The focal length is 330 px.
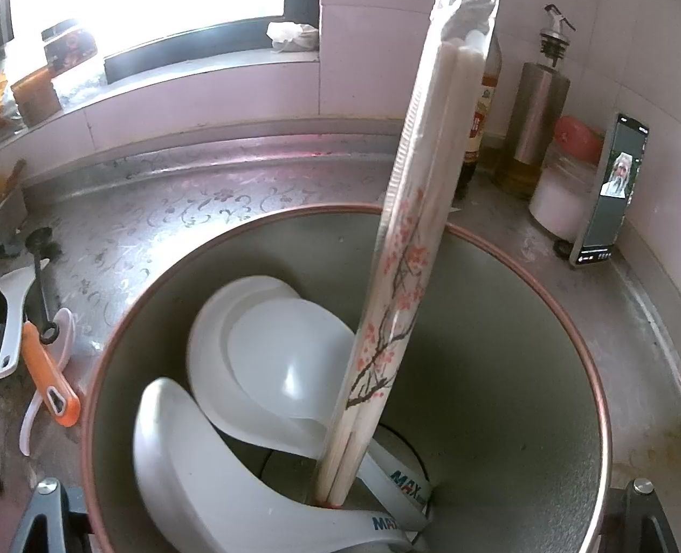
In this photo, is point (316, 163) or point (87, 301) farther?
point (316, 163)

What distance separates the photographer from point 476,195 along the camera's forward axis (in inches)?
13.55

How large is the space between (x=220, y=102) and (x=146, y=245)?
180 millimetres

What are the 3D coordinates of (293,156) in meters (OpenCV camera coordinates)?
(-0.054, -0.142, 0.369)

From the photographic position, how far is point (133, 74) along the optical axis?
0.338 metres

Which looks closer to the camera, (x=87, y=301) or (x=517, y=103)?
(x=87, y=301)

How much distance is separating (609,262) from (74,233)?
605 mm

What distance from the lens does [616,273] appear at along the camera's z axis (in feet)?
0.905

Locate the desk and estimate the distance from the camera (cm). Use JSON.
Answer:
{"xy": [228, 203], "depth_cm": 31.1}

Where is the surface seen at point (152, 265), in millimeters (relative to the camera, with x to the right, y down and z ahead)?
(-160, -12, 251)

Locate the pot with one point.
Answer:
[525, 365]

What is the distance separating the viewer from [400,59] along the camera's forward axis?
0.300 m

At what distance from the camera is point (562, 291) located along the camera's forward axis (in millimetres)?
251

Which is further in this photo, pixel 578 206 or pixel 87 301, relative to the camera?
pixel 578 206

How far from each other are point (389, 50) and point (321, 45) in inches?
2.79

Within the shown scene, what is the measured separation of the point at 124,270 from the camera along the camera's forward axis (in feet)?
0.813

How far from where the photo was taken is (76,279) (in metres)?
0.240

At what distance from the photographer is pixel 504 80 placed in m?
0.304

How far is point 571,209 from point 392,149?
8.39 inches
